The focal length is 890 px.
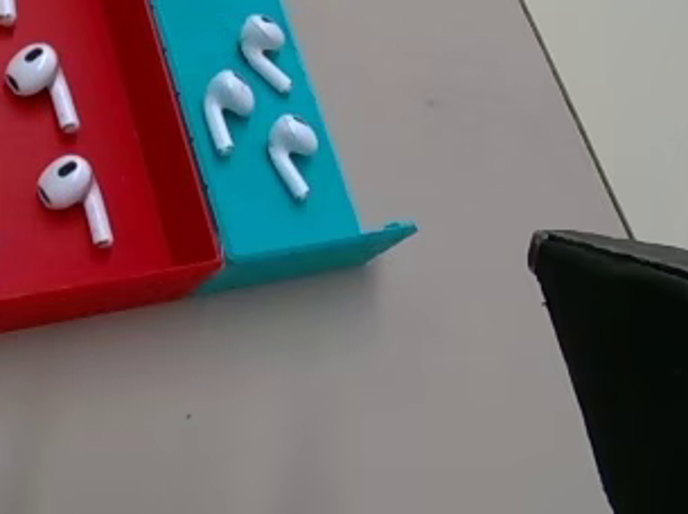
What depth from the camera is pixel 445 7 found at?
1.321 ft

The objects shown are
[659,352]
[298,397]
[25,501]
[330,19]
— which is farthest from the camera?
[330,19]

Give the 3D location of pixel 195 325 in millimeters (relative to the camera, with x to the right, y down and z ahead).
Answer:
(-47, 22, 281)

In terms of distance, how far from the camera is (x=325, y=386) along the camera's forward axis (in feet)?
0.97

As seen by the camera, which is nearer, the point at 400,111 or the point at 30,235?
the point at 30,235

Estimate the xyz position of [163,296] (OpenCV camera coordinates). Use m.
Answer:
(-0.055, 0.012, 0.270)

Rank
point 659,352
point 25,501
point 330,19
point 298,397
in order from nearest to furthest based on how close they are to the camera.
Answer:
point 659,352, point 25,501, point 298,397, point 330,19

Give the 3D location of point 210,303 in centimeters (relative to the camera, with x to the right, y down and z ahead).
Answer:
(-4.3, 1.5, 28.7)

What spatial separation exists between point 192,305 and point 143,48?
0.281 ft

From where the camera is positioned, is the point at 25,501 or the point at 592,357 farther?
the point at 25,501

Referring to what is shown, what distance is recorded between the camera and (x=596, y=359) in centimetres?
9.6

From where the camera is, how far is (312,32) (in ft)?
1.16

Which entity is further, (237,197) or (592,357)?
(237,197)

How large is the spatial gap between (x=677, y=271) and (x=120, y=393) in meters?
0.21

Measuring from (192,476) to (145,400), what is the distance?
2.6cm

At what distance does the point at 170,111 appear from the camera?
0.901 feet

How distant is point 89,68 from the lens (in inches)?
11.44

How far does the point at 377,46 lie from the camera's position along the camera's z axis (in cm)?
37.0

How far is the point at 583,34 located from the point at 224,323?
0.26 m

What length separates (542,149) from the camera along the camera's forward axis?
401mm

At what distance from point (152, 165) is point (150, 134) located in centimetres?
1.0

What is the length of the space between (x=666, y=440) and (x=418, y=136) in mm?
287

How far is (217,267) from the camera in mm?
259
